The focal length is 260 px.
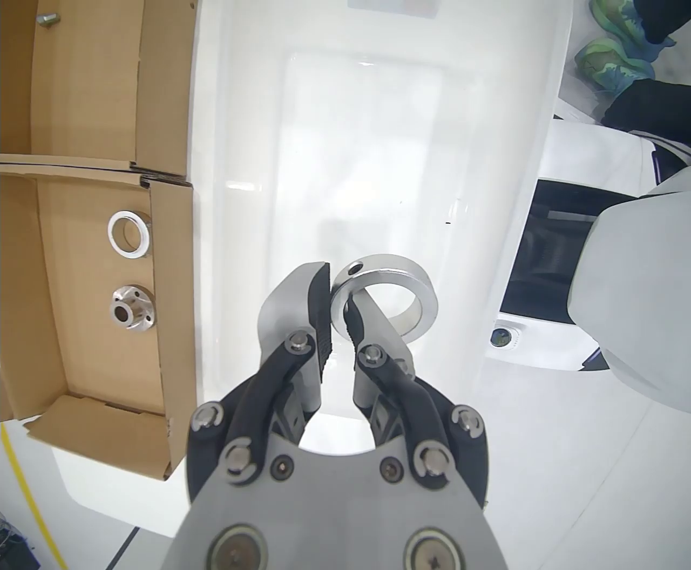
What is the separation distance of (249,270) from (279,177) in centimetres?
9.9

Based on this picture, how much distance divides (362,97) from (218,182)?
15.8cm

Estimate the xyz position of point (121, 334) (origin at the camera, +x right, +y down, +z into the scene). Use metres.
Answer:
(-0.265, 0.056, 0.306)

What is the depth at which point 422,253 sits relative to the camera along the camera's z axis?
0.837ft

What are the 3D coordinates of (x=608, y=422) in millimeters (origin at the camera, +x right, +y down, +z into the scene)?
(902, 446, 772)

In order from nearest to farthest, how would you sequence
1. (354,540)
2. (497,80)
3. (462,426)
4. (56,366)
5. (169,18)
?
(354,540), (462,426), (169,18), (497,80), (56,366)

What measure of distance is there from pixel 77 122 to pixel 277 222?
0.795 ft

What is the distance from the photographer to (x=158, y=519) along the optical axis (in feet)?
1.302

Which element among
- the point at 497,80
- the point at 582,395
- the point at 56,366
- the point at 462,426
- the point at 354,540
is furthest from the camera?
the point at 582,395

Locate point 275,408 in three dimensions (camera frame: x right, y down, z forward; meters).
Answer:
(-0.018, 0.035, 0.075)

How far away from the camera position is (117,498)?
0.397m

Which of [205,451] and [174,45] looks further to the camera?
[174,45]

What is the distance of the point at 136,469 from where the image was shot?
0.896 ft

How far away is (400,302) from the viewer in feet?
0.883

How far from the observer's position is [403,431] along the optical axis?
0.229 feet

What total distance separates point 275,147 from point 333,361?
229mm

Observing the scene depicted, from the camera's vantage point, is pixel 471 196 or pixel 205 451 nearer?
pixel 205 451

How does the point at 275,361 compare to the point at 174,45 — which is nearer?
the point at 275,361

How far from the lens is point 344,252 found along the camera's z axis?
260 millimetres

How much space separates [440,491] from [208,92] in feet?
1.065

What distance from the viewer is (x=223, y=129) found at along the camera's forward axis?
0.241 m

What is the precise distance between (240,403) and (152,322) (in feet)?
0.941

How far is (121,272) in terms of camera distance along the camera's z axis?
285 millimetres
